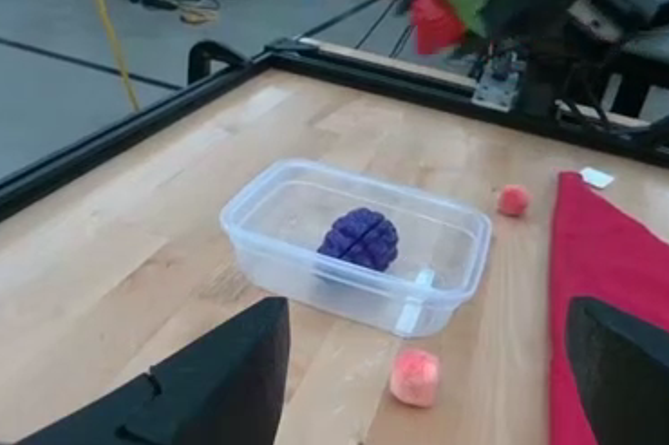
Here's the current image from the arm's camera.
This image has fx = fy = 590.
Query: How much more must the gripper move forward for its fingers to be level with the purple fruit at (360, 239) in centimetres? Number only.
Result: 27
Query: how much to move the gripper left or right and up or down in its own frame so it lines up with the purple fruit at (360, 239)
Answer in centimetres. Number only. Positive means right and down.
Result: [-2, 9]
